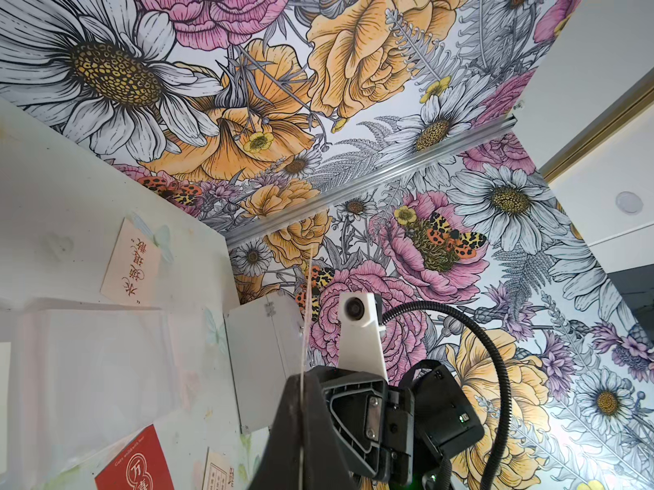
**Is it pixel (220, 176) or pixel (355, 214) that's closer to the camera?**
Pixel (220, 176) is nearer the lens.

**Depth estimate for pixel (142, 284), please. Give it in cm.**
Looks like 43.0 cm.

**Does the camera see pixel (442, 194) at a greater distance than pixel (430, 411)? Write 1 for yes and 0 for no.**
1

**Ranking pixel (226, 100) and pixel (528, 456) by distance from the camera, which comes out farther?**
Pixel (528, 456) is more distant.

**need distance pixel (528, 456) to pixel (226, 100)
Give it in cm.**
Approximately 94.5 cm.

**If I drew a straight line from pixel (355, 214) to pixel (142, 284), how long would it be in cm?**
It's about 60.2 cm.

